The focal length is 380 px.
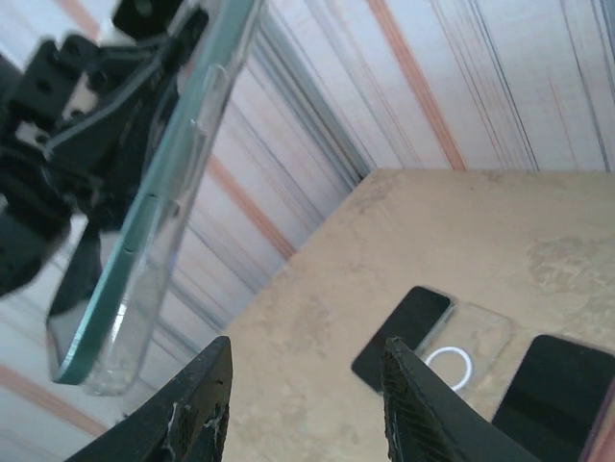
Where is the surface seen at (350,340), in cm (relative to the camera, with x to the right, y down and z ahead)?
(6.4, 15.8, 53.7)

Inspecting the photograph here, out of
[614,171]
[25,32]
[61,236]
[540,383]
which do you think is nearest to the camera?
[61,236]

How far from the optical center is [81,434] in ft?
2.395

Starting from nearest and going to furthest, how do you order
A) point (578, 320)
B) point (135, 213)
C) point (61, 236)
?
point (135, 213) < point (61, 236) < point (578, 320)

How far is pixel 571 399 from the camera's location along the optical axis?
321 mm

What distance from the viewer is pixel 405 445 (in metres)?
0.076

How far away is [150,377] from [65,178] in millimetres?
670

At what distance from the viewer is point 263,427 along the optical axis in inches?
20.23

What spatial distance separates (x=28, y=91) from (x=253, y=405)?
50.0cm

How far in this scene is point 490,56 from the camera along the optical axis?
48.0cm

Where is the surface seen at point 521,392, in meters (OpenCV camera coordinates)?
(0.201, 0.152, 0.349)

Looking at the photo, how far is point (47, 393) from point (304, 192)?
0.639 metres

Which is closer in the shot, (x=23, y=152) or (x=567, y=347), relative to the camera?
(x=23, y=152)

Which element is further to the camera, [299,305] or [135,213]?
[299,305]

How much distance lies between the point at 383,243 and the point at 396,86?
0.268m

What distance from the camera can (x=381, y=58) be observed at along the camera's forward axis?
614 millimetres

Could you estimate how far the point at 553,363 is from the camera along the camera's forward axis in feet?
1.144

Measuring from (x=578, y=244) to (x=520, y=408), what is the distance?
0.682 ft

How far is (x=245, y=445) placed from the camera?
51.0 cm

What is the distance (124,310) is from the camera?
0.357ft

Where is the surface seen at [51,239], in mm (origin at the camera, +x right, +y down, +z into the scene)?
(-186, 8, 275)

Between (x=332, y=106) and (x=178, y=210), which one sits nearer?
(x=178, y=210)

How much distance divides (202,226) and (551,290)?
613mm
